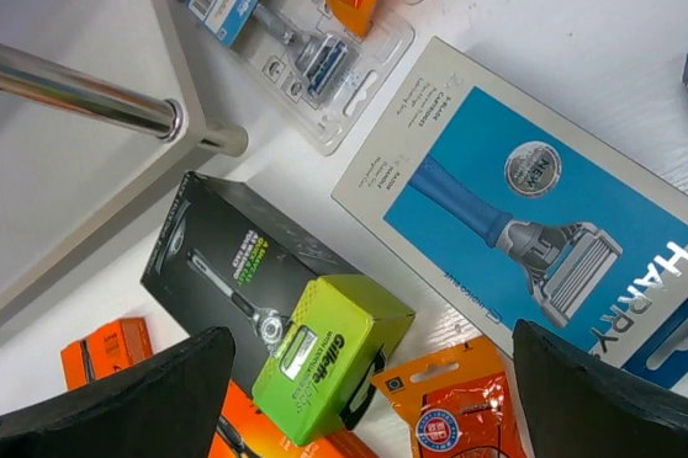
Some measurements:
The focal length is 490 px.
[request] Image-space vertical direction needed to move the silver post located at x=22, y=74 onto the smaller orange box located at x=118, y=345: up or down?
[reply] down
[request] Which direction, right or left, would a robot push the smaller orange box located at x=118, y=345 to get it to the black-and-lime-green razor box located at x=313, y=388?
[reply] right
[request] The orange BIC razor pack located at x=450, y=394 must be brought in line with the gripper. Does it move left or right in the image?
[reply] left
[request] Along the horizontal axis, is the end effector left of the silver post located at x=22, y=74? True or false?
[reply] false
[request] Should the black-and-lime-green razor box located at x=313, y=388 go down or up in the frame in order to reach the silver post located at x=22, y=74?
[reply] up
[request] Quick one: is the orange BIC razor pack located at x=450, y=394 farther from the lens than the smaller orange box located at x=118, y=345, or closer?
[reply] closer
